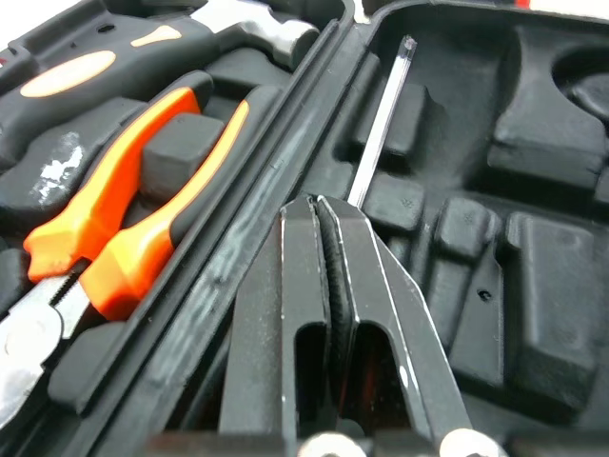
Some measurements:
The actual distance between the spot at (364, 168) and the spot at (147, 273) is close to 0.072 m.
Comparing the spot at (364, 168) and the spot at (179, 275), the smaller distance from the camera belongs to the spot at (179, 275).
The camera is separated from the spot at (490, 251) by 0.108 m.
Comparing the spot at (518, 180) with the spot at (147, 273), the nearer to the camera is the spot at (147, 273).
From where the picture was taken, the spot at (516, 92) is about 0.133 m away.
